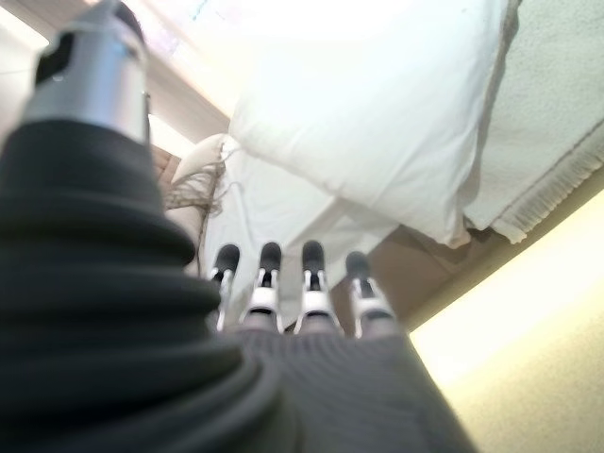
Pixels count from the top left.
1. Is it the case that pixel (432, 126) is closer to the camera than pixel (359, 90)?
Yes.
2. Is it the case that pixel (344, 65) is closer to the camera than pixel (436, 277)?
No.
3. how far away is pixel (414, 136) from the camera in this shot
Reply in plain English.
That's 21.8 inches.
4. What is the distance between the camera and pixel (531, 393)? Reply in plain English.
Roughly 23.0 inches from the viewpoint.
